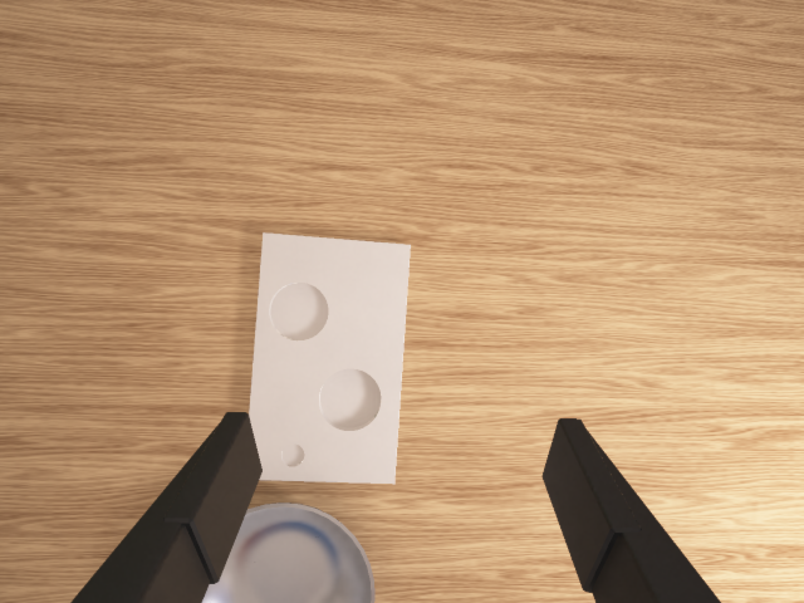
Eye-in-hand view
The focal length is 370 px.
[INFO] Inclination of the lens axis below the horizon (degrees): 85
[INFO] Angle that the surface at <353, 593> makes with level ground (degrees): 43
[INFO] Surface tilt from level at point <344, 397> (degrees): 0
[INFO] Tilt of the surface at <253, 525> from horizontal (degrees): 37
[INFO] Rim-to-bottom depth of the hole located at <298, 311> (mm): 6
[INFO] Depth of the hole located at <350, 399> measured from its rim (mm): 9
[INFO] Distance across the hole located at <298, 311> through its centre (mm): 50
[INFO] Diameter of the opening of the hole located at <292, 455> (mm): 19
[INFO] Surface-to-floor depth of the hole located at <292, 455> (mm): 3
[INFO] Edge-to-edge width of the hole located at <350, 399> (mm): 53
